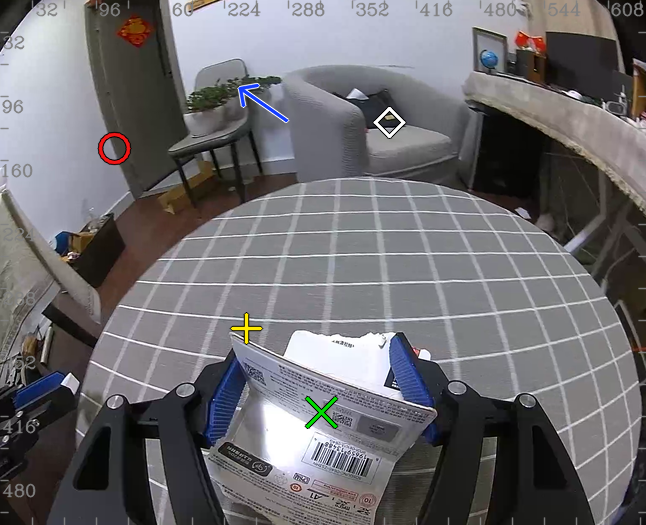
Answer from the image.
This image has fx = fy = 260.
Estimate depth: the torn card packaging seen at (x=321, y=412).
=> 85mm.
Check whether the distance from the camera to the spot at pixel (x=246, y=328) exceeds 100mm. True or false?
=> True.
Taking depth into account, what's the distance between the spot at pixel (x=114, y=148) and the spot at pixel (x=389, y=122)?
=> 2128mm.
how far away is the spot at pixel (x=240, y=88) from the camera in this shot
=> 1067mm.
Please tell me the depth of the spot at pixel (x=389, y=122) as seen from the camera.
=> 1057mm.
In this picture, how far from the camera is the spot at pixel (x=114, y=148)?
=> 1490mm.
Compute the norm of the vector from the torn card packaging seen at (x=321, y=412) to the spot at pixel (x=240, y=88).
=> 1432mm.
